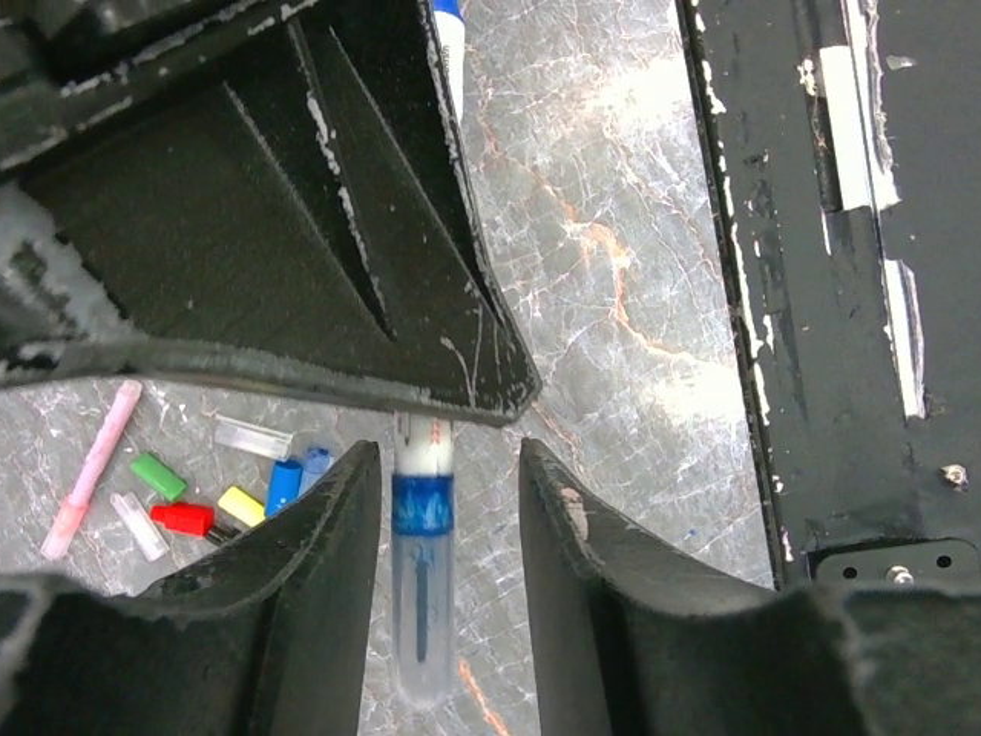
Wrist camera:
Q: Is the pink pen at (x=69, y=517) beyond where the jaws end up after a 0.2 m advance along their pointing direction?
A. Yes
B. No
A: B.
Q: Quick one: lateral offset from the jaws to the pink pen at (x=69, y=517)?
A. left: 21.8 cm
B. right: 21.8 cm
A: A.
